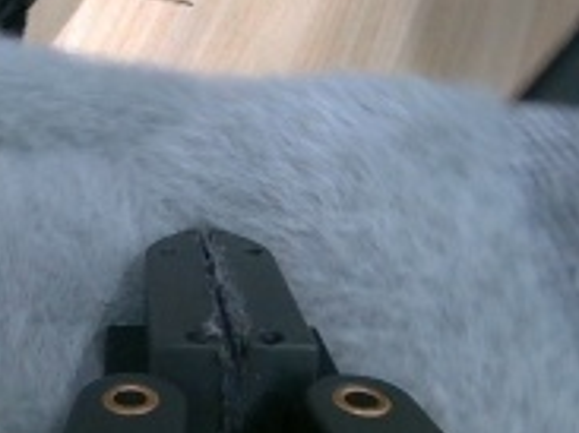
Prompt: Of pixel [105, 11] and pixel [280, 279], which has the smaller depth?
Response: Pixel [280, 279].

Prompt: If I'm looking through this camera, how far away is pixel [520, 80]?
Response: 211 millimeters.

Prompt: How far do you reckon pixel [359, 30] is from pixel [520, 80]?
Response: 47 millimeters.

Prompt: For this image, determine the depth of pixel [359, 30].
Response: 206 millimeters.

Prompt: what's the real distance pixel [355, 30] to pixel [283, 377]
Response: 144 millimeters.

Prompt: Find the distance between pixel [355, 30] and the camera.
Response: 205 millimeters.

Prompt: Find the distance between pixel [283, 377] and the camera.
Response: 83 millimeters.

